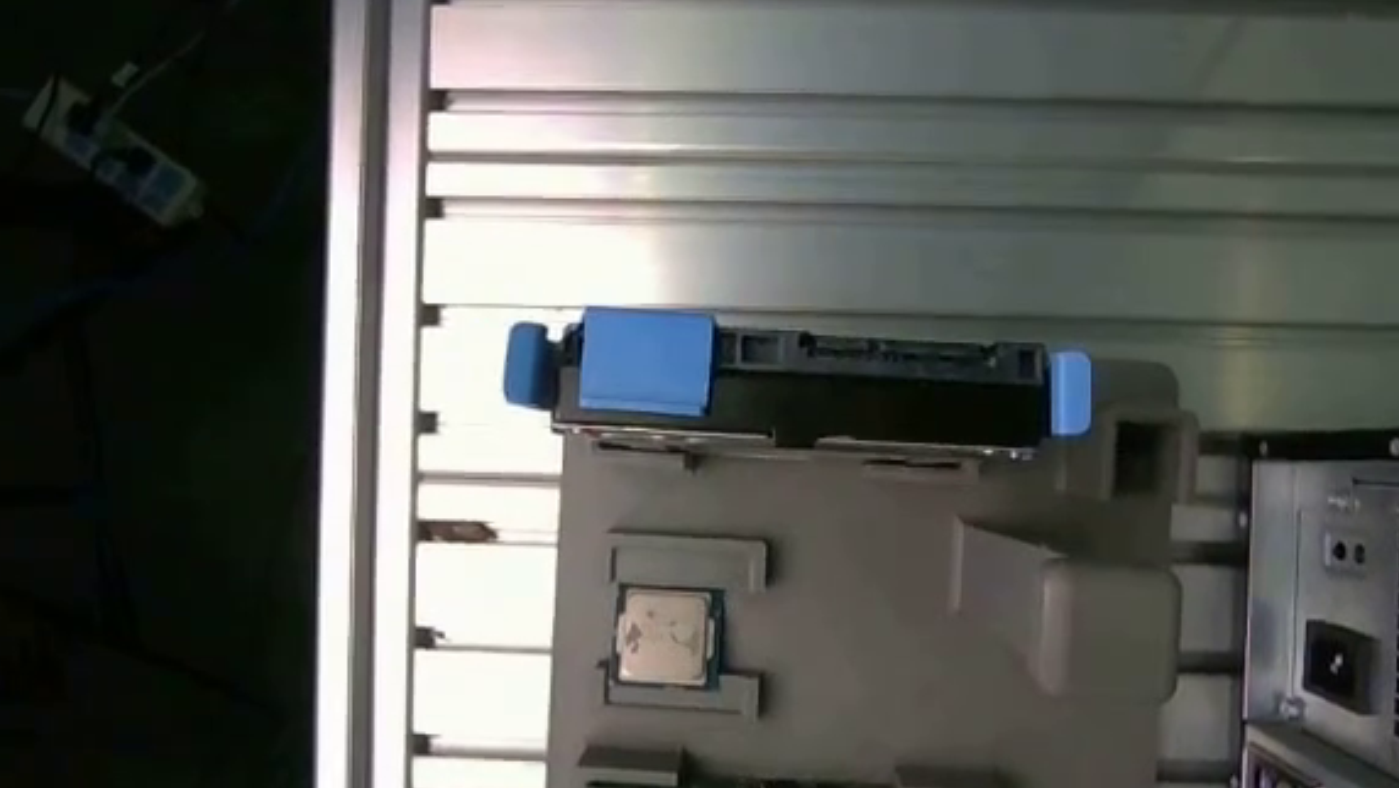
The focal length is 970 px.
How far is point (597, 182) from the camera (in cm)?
35.5
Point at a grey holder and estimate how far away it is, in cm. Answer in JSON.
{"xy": [935, 659], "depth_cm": 34.6}
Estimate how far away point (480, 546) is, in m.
0.357
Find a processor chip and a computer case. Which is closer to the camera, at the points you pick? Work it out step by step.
Processor chip: pixel (666, 644), depth ≈ 33.8 cm
Computer case: pixel (1397, 683), depth ≈ 28.0 cm
Compare the depths: 28.0 < 33.8
Closer: computer case
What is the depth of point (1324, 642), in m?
0.312
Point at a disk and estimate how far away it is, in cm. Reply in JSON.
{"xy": [801, 380], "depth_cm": 19.9}
